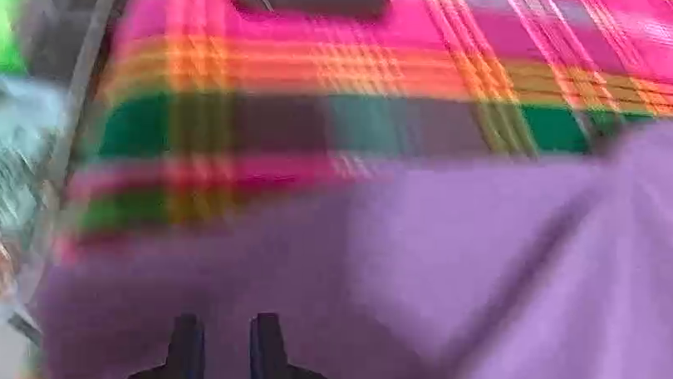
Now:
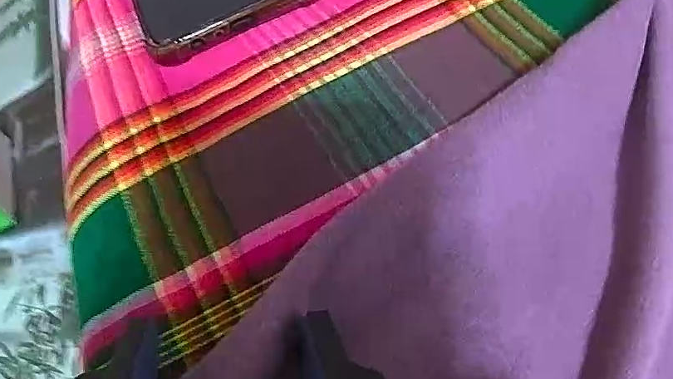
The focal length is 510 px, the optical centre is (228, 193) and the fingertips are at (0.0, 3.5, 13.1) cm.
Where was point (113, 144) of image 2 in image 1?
[180, 49]
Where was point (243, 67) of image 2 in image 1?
[297, 48]
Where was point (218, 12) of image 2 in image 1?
out of view
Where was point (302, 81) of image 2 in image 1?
[337, 83]
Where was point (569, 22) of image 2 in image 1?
[548, 144]
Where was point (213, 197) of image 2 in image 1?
[238, 128]
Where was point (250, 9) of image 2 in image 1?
[323, 5]
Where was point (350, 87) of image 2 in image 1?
[370, 107]
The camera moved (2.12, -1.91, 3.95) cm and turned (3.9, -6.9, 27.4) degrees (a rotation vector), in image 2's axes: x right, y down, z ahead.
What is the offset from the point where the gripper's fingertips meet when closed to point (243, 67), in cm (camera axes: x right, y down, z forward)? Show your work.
In image 1: (297, 48)
Lens distortion: small
Without the rotation = (297, 48) rotated by (-3.9, 6.9, -27.4) degrees = (290, 52)
Disparity in x = 290 - 243 = 47 px
Pixels from centre = 290 - 228 = 62 px
Depth = (focal length * move right - pixels from centre * move ahead) / disparity = (510 * 2.12 - 62 * 3.95) / 47 = (1081.2 - 244.9) / 47 = 836.3 / 47 = 17.8 cm
Right of the camera = (x - centre x) * depth / focal length = (243 - 228) * 17.8 / 510 = 0.5 cm
Down from the camera = (y - centre y) * depth / focal length = (67 - 193) * 17.8 / 510 = -4.4 cm
Offset = (right, down, depth) - fingertips = (0.5, -4.4, 17.8) - (0.0, 3.5, 13.1) = (0.5, -7.9, 4.7) cm
Would the fingertips close on that exact spot? no
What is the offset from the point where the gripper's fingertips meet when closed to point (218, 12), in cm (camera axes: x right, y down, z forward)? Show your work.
In image 1: out of view, so can't triangulate
Estimated depth: about 19.3 cm
Right of the camera: about -0.4 cm
Down from the camera: about -7.2 cm
Offset = (right, down, depth) - fingertips = (-0.4, -7.2, 19.3) - (0.0, 3.5, 13.1) = (-0.4, -10.7, 6.2) cm
Would the fingertips close on that exact spot? no
